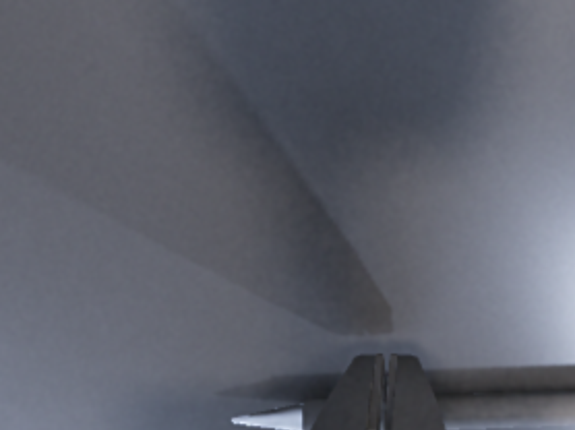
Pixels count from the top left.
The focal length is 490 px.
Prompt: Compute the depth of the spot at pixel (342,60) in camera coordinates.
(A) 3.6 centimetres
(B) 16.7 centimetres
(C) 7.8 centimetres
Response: C

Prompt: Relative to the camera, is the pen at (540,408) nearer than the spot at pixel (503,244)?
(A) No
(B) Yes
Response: A

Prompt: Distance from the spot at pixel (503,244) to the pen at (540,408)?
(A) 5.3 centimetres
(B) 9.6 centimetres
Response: A

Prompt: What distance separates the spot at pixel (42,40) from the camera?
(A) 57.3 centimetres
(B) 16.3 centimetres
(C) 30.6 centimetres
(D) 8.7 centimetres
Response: D

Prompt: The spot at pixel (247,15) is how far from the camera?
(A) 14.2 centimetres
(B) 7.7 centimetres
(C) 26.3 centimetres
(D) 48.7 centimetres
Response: B

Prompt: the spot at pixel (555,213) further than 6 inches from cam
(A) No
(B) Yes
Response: A

